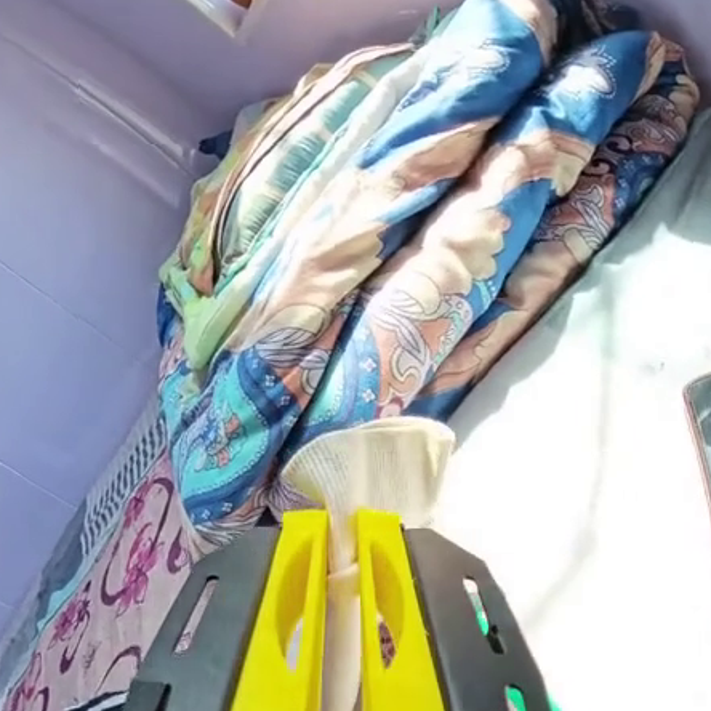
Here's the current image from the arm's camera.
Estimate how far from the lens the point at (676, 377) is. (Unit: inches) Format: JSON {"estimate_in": 8.9}
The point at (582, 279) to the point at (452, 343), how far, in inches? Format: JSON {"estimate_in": 4.5}
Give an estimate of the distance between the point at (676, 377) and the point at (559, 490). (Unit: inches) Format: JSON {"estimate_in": 3.8}
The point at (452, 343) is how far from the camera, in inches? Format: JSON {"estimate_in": 11.6}
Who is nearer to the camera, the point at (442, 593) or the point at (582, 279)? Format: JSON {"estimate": "point at (442, 593)"}
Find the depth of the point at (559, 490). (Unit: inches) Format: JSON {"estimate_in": 9.0}
